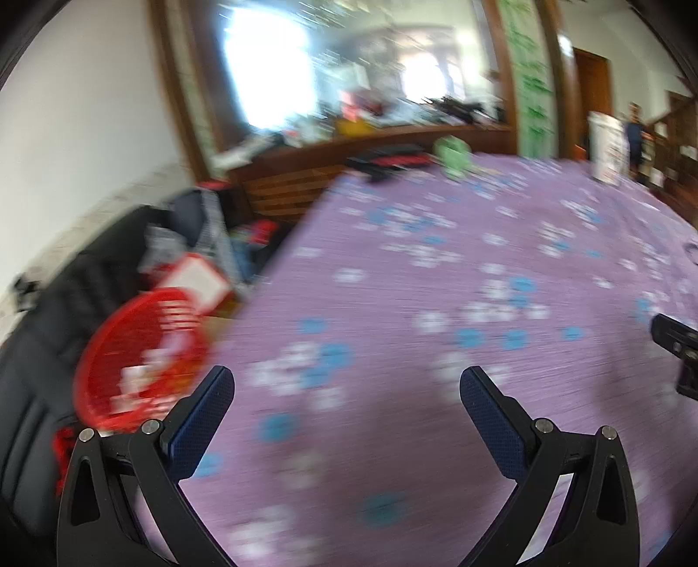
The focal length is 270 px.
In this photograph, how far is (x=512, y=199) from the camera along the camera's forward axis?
0.386 metres

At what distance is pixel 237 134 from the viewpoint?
109.9cm

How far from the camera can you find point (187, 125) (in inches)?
41.16

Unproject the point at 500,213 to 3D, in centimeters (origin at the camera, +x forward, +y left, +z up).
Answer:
(35.2, -23.5, 11.7)

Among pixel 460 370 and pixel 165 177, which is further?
pixel 165 177

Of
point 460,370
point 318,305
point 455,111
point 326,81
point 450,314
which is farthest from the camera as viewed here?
point 326,81

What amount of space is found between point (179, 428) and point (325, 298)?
223 millimetres

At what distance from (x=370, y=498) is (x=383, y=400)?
0.072 m

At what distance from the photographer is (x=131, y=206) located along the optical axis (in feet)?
3.406

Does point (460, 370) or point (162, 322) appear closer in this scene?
point (460, 370)

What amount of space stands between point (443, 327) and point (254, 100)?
1.363 m

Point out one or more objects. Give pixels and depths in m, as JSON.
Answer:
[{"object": "purple floral desk", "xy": [436, 270], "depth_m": 0.278}]

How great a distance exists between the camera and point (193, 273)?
80.2cm

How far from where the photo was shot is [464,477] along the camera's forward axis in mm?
119

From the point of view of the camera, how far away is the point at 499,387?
0.159m

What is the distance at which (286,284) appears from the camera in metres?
0.316

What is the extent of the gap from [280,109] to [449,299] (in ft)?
3.970

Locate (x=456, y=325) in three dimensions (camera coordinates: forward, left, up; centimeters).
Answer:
(21.5, -9.3, -3.0)
